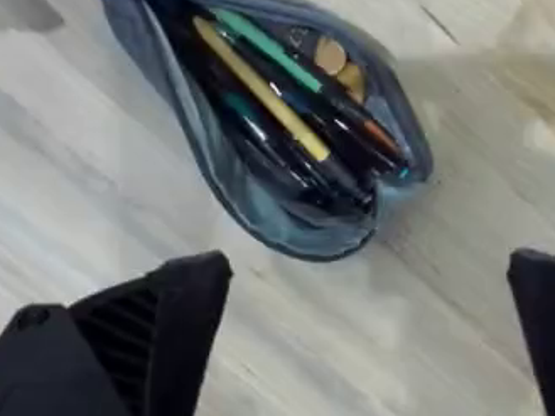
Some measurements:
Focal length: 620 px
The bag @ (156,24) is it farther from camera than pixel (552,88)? No.
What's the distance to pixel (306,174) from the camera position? 0.396m.
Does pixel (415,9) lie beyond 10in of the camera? Yes.
